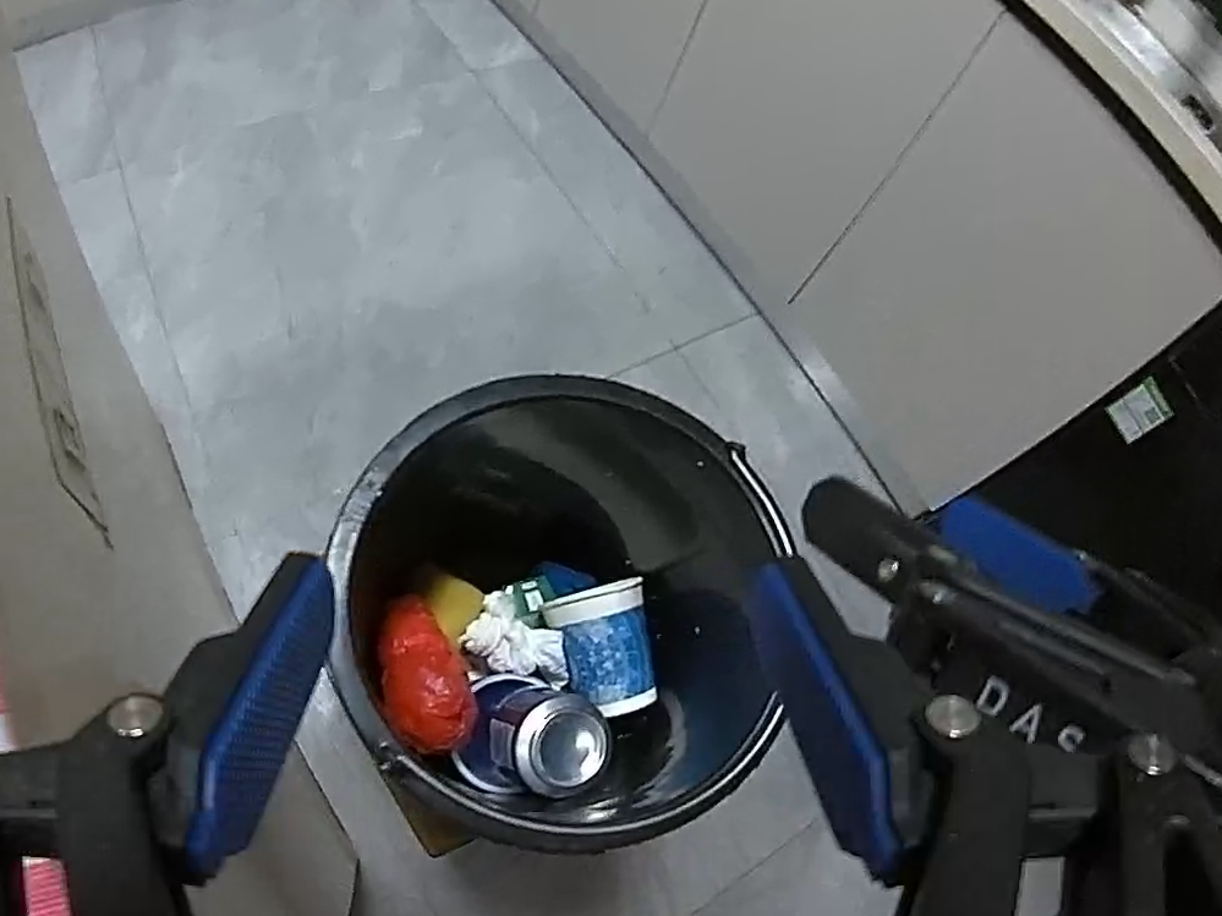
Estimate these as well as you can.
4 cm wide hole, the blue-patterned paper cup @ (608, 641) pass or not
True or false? False
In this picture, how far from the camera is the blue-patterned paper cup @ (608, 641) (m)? About 0.46 m
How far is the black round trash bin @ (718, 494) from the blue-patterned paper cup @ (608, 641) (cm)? About 13 cm
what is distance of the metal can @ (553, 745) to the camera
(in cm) About 39 cm
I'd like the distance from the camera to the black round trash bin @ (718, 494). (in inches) About 16 in
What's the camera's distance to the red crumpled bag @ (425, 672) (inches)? About 16 in
